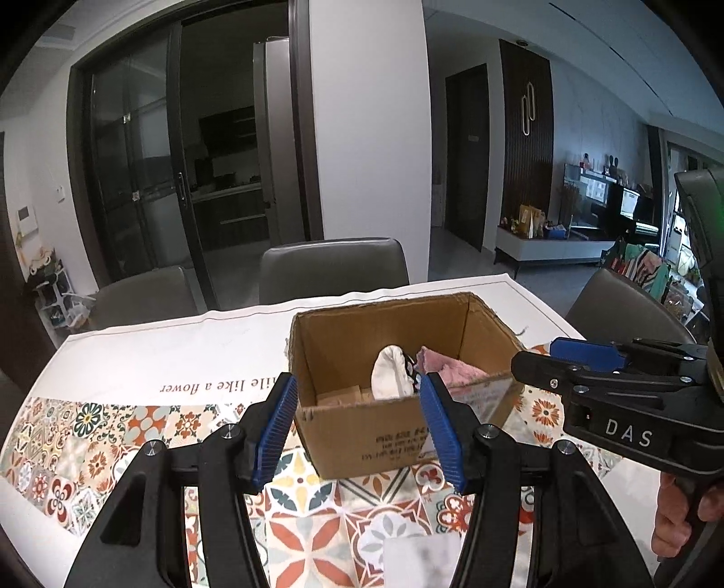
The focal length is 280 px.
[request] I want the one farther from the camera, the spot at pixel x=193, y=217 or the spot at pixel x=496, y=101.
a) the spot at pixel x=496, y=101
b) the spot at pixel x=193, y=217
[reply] a
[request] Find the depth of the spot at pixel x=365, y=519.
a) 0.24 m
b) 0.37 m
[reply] a
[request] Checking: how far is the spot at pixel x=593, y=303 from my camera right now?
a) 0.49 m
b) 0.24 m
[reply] a
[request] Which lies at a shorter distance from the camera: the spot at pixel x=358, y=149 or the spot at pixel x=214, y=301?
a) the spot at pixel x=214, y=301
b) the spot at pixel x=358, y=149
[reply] b
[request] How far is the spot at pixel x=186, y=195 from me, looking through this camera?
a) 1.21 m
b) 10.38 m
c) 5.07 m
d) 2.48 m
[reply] a
